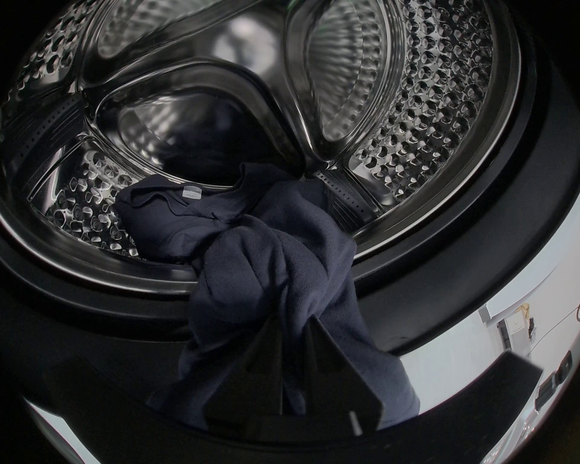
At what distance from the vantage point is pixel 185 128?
17.1cm

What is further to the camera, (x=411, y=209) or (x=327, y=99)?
(x=327, y=99)

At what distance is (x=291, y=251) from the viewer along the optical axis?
0.08 meters

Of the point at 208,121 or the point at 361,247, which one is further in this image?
the point at 208,121

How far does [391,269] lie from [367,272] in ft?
0.06

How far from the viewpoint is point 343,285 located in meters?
0.08

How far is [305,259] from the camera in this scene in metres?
0.07

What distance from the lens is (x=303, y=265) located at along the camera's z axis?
7.1 cm

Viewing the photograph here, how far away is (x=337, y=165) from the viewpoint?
0.30 metres

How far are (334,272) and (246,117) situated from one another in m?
0.23

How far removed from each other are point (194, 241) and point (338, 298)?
0.14 meters

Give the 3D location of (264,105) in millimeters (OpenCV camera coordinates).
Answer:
(-34, -171, 176)

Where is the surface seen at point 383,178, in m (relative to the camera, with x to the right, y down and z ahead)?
(0.185, -0.104, 0.274)

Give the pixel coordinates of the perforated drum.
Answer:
(423, 91)

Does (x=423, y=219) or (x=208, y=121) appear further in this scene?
(x=208, y=121)

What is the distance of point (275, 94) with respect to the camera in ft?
0.54

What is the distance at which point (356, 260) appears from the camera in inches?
4.34

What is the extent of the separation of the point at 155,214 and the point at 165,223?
0.01 meters
